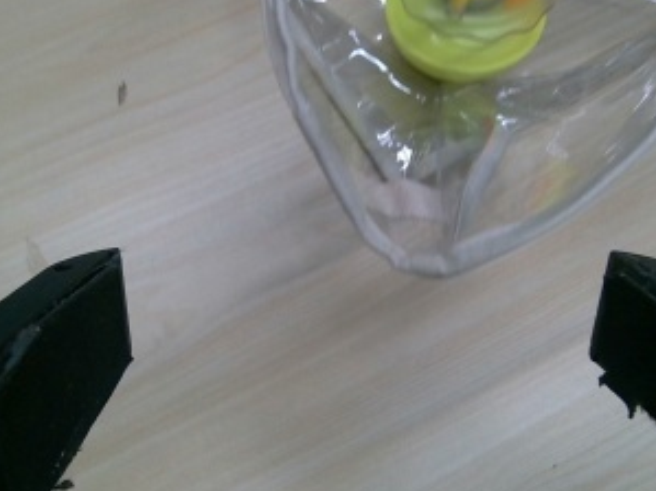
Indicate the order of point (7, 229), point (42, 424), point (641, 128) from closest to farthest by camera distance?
point (42, 424) < point (7, 229) < point (641, 128)

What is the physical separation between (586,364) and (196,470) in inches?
8.28

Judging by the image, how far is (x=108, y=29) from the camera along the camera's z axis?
0.989 feet

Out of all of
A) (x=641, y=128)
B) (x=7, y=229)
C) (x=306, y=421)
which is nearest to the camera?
(x=306, y=421)

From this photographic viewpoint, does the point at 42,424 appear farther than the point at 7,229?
No

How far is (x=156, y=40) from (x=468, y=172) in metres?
0.212

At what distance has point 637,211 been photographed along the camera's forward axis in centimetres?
27.6

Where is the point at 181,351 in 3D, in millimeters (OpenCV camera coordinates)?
(-79, 57, 253)

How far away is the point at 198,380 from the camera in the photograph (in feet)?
0.819

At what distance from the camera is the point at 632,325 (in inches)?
3.22

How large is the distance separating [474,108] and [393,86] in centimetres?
5.1

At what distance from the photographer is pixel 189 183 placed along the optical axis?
0.907ft

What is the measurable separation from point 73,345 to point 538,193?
0.868 feet

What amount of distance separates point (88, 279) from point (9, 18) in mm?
320

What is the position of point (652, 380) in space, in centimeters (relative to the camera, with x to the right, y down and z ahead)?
(5.3, 2.2, 7.8)

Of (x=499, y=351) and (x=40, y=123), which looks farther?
(x=40, y=123)

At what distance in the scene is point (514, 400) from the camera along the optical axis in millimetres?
250

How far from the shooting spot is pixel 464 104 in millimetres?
288

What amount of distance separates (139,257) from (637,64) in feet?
1.066

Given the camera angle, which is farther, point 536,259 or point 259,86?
point 259,86

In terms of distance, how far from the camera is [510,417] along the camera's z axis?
24.8cm

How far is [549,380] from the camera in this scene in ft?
0.828

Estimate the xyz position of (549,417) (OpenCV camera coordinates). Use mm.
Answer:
(114, 89, 248)
